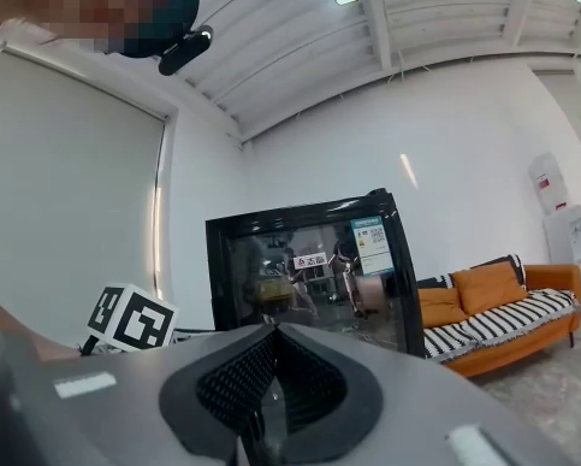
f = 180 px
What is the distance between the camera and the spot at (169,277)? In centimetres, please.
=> approximately 104.9 centimetres
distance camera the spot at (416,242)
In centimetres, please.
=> approximately 133.3 centimetres
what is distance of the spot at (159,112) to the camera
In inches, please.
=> approximately 52.5 inches
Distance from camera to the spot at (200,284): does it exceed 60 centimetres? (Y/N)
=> Y
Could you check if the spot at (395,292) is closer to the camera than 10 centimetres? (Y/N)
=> N
